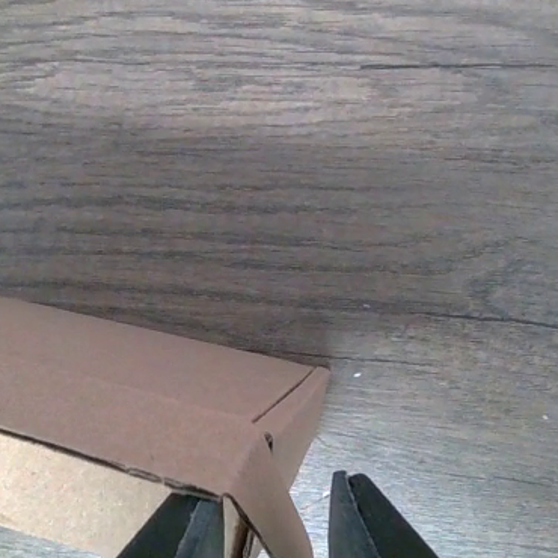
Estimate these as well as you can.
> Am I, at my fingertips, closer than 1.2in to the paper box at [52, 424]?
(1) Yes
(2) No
2
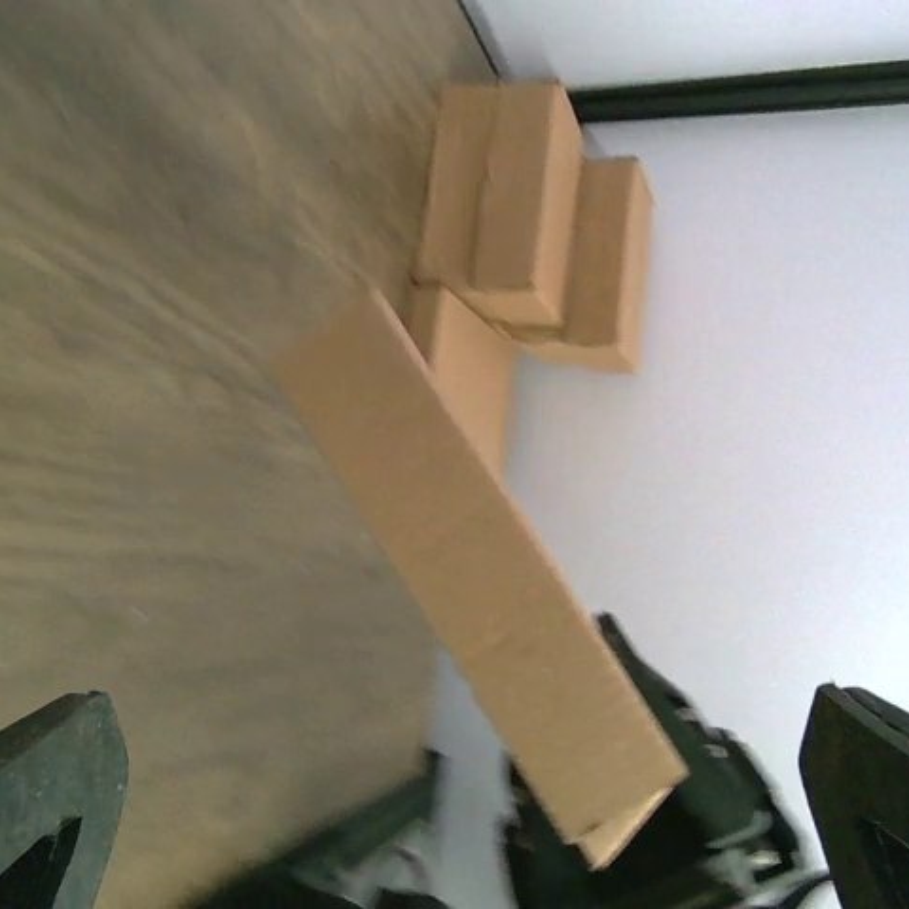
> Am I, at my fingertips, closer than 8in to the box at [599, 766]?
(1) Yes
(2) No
1
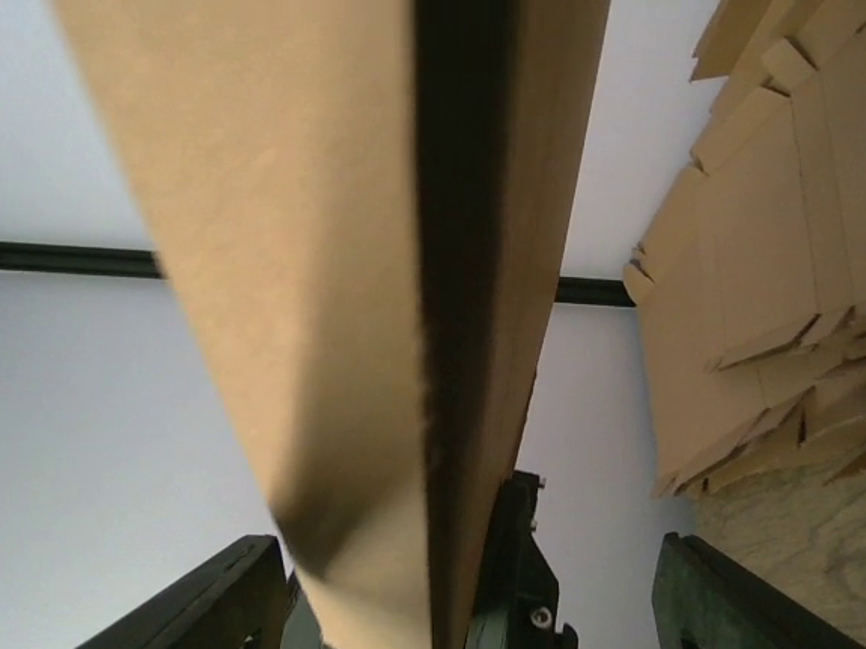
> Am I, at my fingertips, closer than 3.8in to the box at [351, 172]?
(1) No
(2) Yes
2
